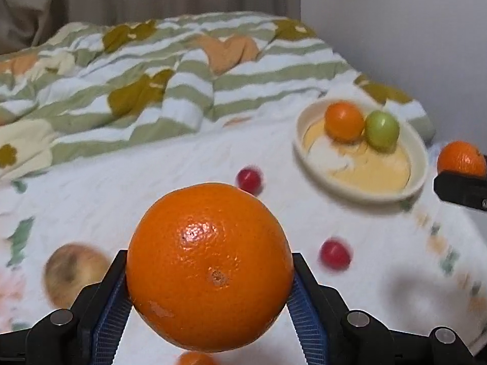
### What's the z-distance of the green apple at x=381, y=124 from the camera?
0.380 meters

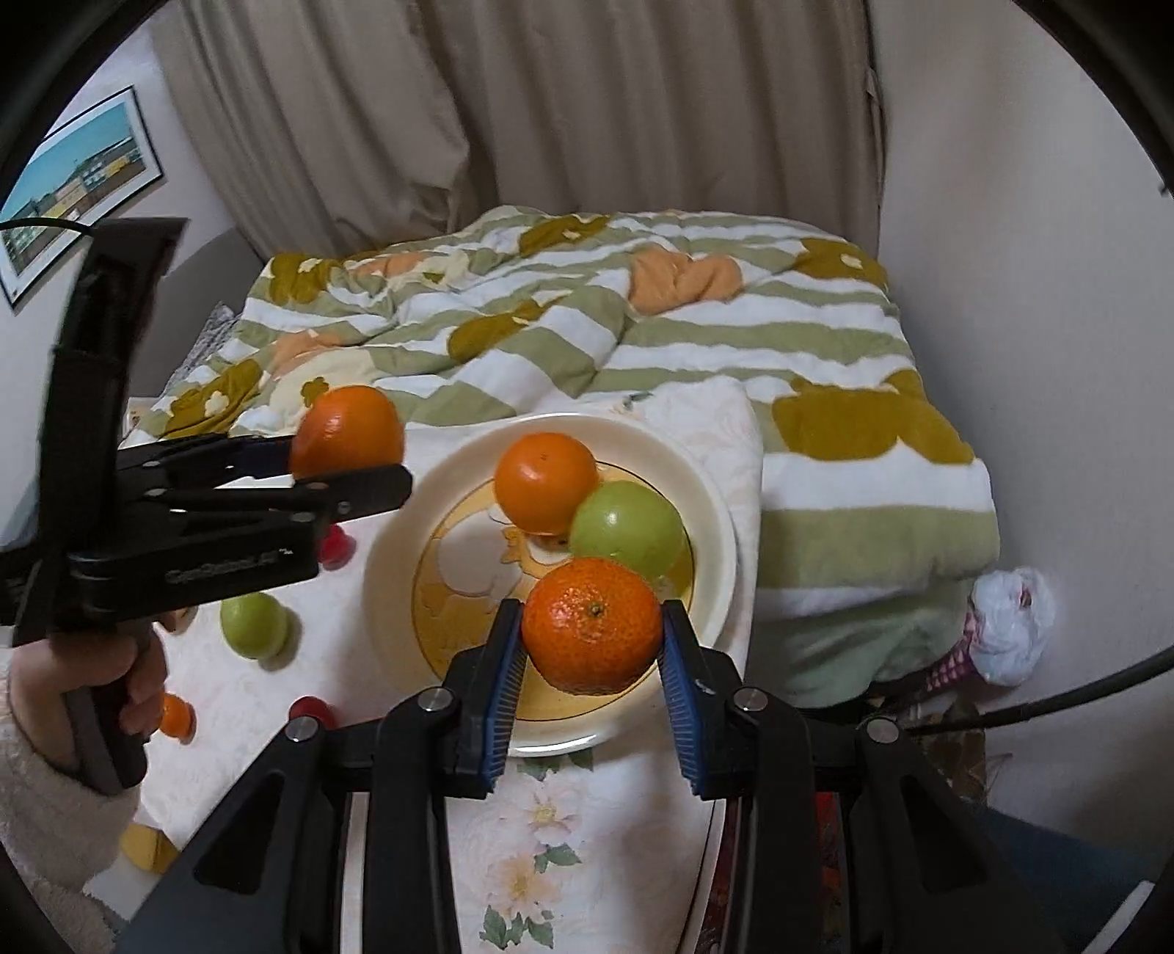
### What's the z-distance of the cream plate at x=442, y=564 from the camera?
0.262 meters

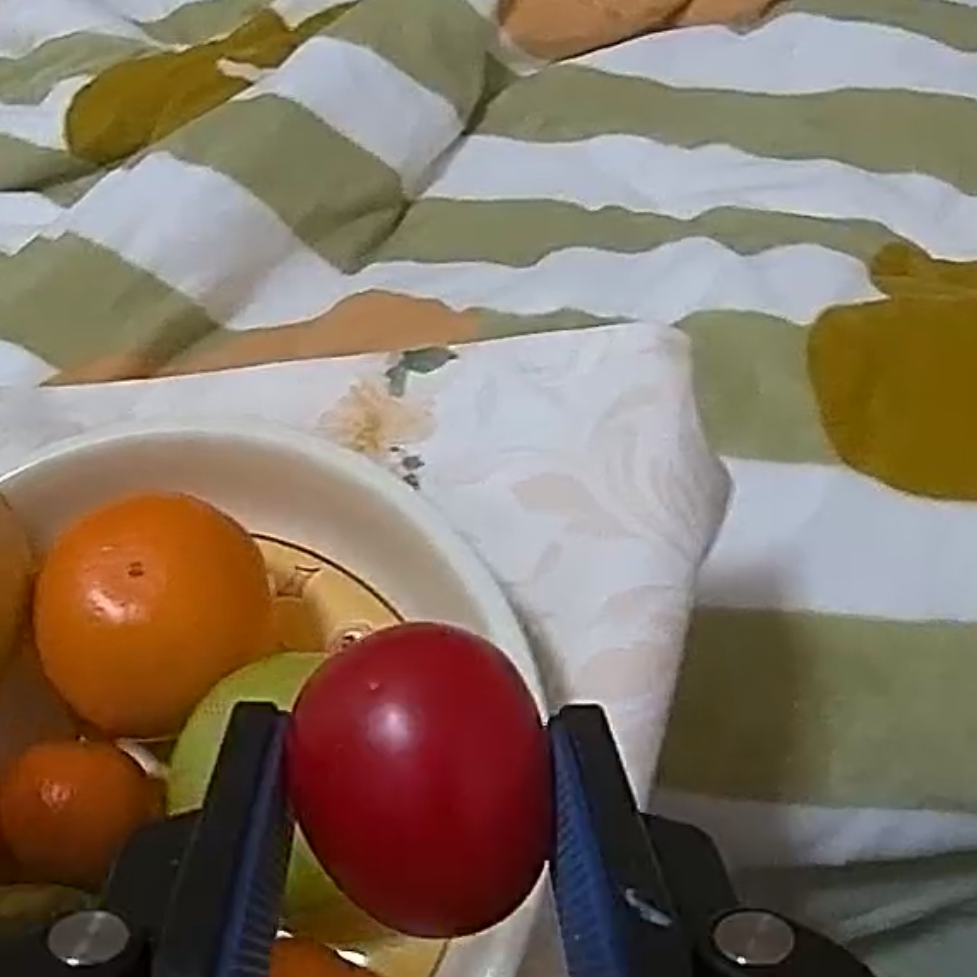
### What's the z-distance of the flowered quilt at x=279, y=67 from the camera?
0.643 meters

